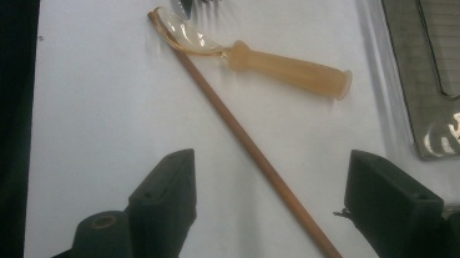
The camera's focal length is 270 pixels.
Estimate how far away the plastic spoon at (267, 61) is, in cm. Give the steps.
Real size ≈ 13.5 cm
Opposite edges: (153, 23), (347, 89)
Size in the image = sqrt((347 - 153)^2 + (89 - 23)^2) = 205 px
Distance = focal length * real size / size in the image = 270 * 13.5 / 205 = 17.8 cm
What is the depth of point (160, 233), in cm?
6.8
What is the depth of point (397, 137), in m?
0.195
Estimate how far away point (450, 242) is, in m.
0.060
